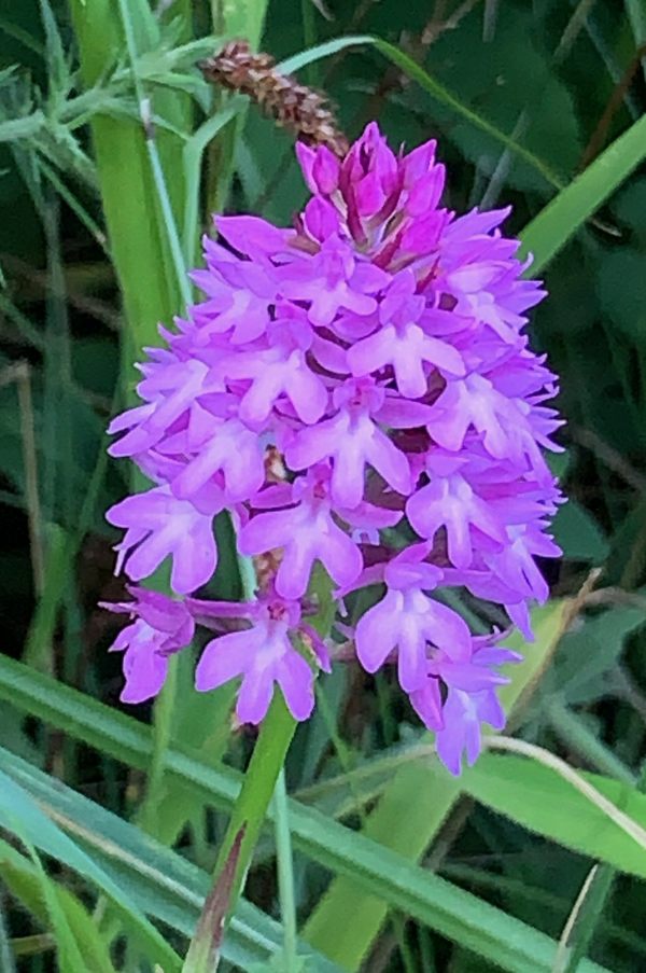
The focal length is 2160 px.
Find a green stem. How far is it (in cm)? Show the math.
Pixel: (256, 790)
Endpoints: (228, 913), (282, 697)
Size in the image = sqrt((282 - 228)^2 + (913 - 697)^2) = 223 px
Physical size: about 2.1 cm
Distance from the camera = focal length * physical size / size in the image = 2160 * 2.1 / 223 = 20.3 cm
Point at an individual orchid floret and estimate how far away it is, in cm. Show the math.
Pixel: (410, 624)
Endpoints: (404, 691), (408, 552)
Size in the image = sqrt((408 - 404)^2 + (691 - 552)^2) = 139 px
Physical size: about 1.3 cm
Distance from the camera = focal length * physical size / size in the image = 2160 * 1.3 / 139 = 20.2 cm
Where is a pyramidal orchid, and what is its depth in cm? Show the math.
Pixel: (350, 442)
Endpoints: (307, 717), (377, 129)
Size in the image = sqrt((377 - 307)^2 + (717 - 129)^2) = 592 px
Physical size: about 5.4 cm
Distance from the camera = focal length * physical size / size in the image = 2160 * 5.4 / 592 = 19.7 cm
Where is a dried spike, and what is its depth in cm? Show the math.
Pixel: (276, 95)
Endpoints: (214, 54), (348, 144)
Size in the image = sqrt((348 - 214)^2 + (144 - 54)^2) = 161 px
Physical size: about 1.8 cm
Distance from the camera = focal length * physical size / size in the image = 2160 * 1.8 / 161 = 24.1 cm
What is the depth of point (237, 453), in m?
0.192
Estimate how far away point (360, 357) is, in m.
0.189
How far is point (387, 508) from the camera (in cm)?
20.0
